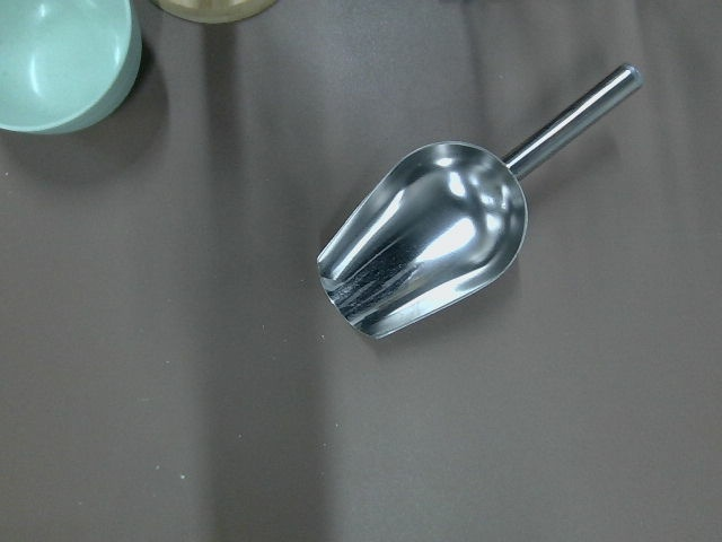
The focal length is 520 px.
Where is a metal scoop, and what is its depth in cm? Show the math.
Position in the image: (440, 228)
Edges: (439, 142), (525, 228)
Apparent size = sqrt((525 - 439)^2 + (228 - 142)^2) = 122 px
True size ≈ 7.5 cm
Depth = focal length * true size / apparent size = 520 * 7.5 / 122 = 32.0 cm
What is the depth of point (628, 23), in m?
0.367
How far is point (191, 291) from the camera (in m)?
0.378
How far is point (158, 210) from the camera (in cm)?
38.2
